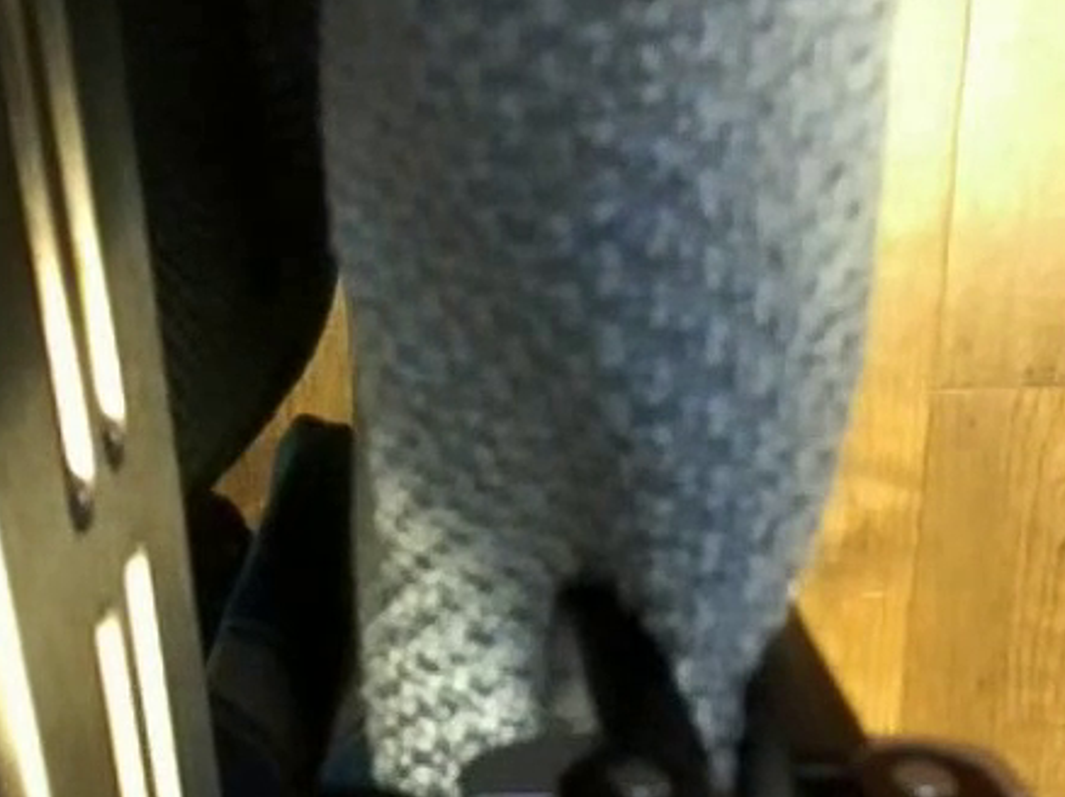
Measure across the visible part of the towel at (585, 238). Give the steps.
Real span ~ 4.7 cm
Edge pixels: (331, 238), (874, 238)
Span in the image = 874 - 331 = 543 px
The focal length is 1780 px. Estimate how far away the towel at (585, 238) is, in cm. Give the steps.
Distance = focal length * real span / span in the image = 1780 * 4.7 / 543 = 15.4 cm
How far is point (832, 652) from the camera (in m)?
1.164
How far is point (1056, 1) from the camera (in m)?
0.946
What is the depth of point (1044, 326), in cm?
103.8
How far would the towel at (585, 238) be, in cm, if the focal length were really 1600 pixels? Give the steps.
Distance = focal length * real span / span in the image = 1600 * 4.7 / 543 = 13.8 cm
